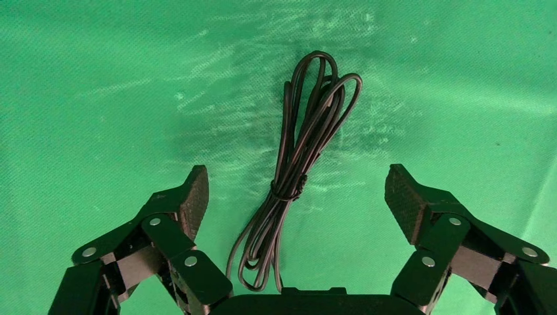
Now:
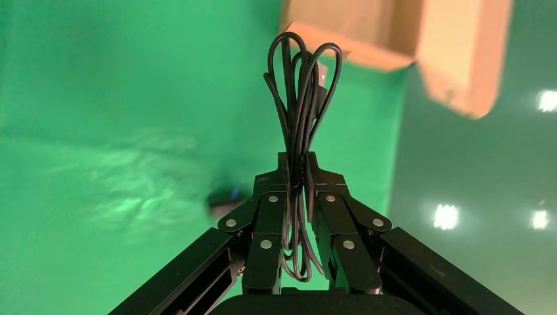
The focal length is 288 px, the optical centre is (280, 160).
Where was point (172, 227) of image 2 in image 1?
[323, 196]
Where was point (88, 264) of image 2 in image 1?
hidden
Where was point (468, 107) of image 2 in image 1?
out of view
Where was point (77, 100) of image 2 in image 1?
out of view
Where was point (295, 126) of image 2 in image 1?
moved
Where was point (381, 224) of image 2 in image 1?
on the gripper
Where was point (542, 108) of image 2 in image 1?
out of view
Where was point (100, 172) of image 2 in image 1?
[185, 91]
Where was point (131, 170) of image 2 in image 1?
[242, 84]
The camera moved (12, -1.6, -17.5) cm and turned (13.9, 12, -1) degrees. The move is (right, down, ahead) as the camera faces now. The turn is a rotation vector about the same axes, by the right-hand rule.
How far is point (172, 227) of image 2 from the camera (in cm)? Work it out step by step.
In image 1: (323, 196)
Lens distortion: small
With the camera's turn undone = (323, 196) rotated by (-13.9, -12, 1) degrees = (262, 271)
Shift in x = 262 − 172 = 90 px
Pixels from centre = 262 − 280 = -18 px
Depth = (focal length × move right − pixels from centre × move ahead) ÷ shift = (288 × 12 − (-18) × (-17.5)) ÷ 90 = (3456 − 315) ÷ 90 = 3141 ÷ 90 = 34.9 cm
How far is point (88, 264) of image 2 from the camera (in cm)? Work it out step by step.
In image 1: hidden, so can't triangulate
Estimated depth ≈ 32.2 cm
